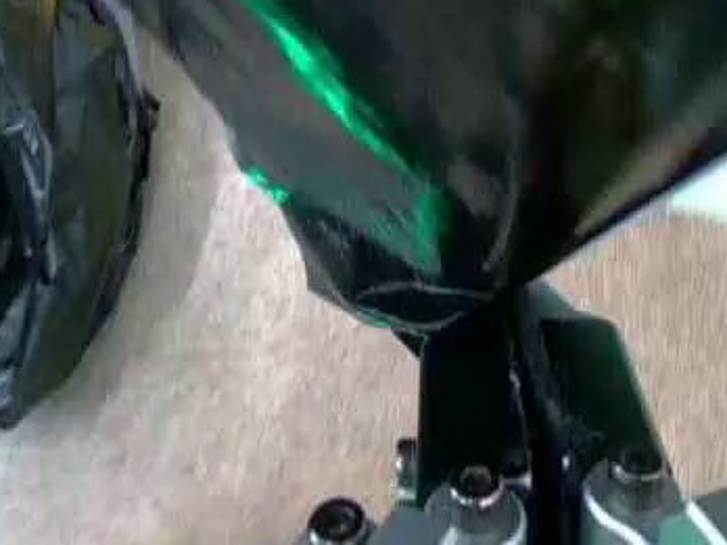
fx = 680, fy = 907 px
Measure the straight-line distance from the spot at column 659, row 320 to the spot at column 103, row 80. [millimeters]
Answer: About 332mm.
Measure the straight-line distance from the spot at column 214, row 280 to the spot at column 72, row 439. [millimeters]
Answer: About 131mm.
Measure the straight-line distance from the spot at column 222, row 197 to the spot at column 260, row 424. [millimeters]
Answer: About 122mm.
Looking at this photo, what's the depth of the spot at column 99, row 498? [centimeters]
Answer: About 46.3cm.
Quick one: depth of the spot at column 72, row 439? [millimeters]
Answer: About 482mm.
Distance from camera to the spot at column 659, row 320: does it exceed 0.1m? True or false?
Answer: True.
